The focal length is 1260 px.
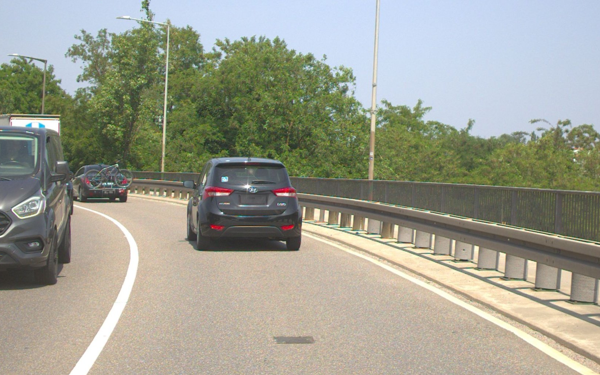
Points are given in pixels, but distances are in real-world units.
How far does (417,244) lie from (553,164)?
170 ft

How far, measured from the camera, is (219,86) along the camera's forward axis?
65905 millimetres

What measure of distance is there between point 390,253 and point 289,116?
45.1 m

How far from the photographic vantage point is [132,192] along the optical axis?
4665 cm

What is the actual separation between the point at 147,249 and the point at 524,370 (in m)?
12.5

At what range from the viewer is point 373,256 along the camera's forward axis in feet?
66.0

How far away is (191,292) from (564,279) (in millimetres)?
4257

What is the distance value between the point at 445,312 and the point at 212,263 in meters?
6.66

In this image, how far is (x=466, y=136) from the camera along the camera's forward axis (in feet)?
247

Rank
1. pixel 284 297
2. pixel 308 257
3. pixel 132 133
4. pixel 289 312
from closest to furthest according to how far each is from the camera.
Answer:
1. pixel 289 312
2. pixel 284 297
3. pixel 308 257
4. pixel 132 133

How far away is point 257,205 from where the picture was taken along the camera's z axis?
2044 centimetres

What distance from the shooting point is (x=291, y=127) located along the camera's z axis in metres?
64.8

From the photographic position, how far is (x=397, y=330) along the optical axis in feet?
37.5

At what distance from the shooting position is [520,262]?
49.8 ft

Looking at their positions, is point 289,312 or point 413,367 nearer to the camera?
point 413,367

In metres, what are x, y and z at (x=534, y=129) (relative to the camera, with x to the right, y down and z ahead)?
(14.79, -3.63, 79.13)

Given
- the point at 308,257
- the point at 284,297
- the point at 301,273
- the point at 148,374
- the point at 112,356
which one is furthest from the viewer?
the point at 308,257

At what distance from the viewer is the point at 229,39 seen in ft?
249

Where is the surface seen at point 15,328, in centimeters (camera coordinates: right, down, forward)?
(-260, 128, 1154)

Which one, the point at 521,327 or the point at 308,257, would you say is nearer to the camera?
the point at 521,327

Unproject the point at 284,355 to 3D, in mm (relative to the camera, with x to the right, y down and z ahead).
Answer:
(-126, 1330, 10048)

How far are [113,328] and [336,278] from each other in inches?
219

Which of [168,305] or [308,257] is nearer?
[168,305]
